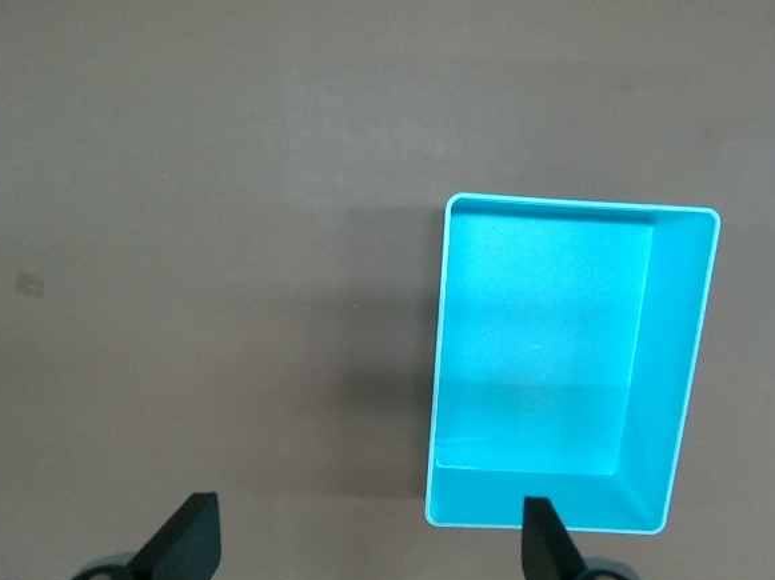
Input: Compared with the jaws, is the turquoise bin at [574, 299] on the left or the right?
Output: Right, judging by the image.
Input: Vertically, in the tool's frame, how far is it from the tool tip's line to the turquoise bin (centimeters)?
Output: Should be 3.8 centimeters up.
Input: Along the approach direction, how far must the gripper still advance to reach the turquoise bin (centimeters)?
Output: About 40.2 centimeters along the axis.
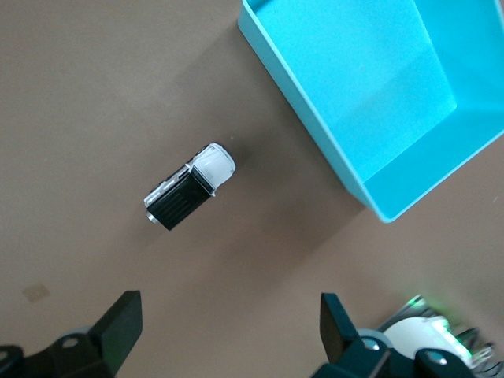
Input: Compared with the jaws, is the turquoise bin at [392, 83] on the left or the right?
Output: Right, judging by the image.
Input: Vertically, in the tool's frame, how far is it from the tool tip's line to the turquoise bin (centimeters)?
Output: Should be 18.3 centimeters up.
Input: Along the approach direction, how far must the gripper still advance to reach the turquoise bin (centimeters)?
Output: About 30.2 centimeters along the axis.
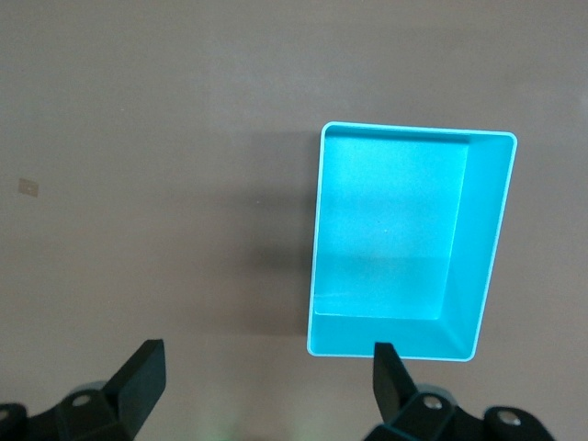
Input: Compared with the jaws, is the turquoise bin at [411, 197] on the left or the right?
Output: Right, judging by the image.
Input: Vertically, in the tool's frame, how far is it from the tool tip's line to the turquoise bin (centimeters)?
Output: Should be 5.2 centimeters up.
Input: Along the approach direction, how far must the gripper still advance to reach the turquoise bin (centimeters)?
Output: About 39.1 centimeters along the axis.
